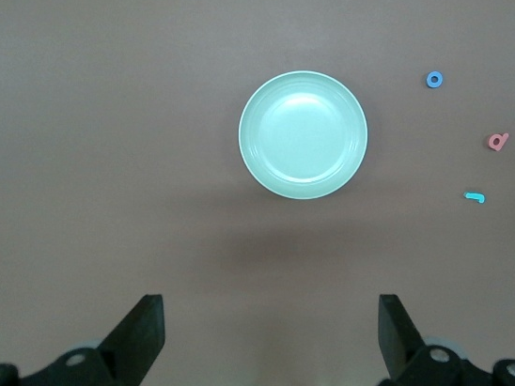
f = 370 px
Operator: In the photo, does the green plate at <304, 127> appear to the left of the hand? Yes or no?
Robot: no
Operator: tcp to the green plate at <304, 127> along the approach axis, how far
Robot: 0.423 m
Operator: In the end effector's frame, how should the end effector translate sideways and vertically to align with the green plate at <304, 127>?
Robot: right 0.023 m and up 0.085 m
